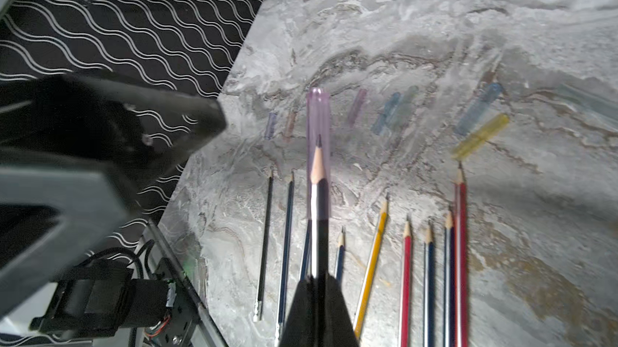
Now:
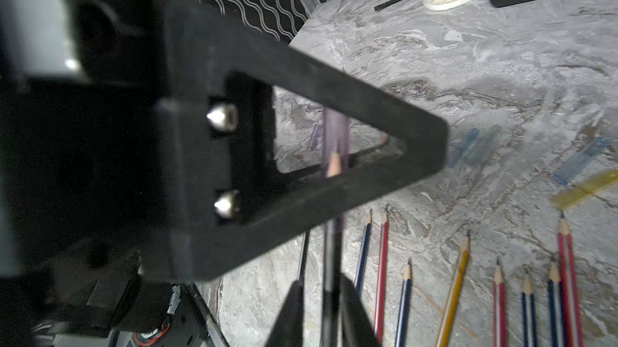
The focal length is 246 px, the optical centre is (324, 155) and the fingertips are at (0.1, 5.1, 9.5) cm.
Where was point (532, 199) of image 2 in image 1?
[439, 154]
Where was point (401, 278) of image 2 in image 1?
[337, 245]
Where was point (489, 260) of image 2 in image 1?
[403, 217]
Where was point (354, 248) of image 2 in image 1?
[303, 225]
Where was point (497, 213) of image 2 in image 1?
[411, 172]
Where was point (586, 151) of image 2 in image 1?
[483, 99]
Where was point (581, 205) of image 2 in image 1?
[476, 152]
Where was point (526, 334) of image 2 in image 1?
[425, 277]
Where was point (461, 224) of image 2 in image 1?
[383, 188]
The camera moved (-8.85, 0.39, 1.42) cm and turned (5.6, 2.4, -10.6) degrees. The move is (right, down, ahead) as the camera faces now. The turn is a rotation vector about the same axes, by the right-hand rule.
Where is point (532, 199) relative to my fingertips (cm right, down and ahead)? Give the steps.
Same point in image 1: (439, 154)
Lens distortion: small
Without the rotation = (439, 154) rotated by (-5.6, -2.4, 10.6) degrees = (424, 198)
Shift in x = 424 - 532 = -108 px
Pixels from centre = 424 - 324 = 100 px
Depth = (focal length · move right - pixels from centre · move ahead) / shift = (246 · (-8.85) - 100 · 1.42) / (-108) = (-2177.1 - 142) / (-108) = -2319.1 / (-108) = 21.5 cm
Right of the camera ≈ 18.3 cm
Down from the camera ≈ 3.6 cm
From the fingertips = (right, down, depth) - fingertips = (18.3, 3.6, 21.5) - (0.1, 5.1, 9.5) = (18.2, -1.5, 12.0) cm
Is that point where the fingertips would close? no
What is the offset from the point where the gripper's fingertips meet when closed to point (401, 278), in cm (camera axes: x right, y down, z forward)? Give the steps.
Same point in image 1: (337, 245)
Lens distortion: small
Without the rotation = (337, 245) rotated by (-5.6, -2.4, 10.6) degrees = (307, 273)
Shift in x = 307 - 401 = -94 px
Pixels from centre = 307 - 324 = -17 px
Depth = (focal length · move right - pixels from centre · move ahead) / shift = (246 · (-8.85) - (-17) · 1.42) / (-94) = (-2177.1 - (-24.14)) / (-94) = -2152.96 / (-94) = 22.9 cm
Right of the camera ≈ 7.3 cm
Down from the camera ≈ 10.8 cm
From the fingertips = (right, down, depth) - fingertips = (7.3, 10.8, 22.9) - (0.1, 5.1, 9.5) = (7.2, 5.7, 13.4) cm
Is that point where the fingertips would close? no
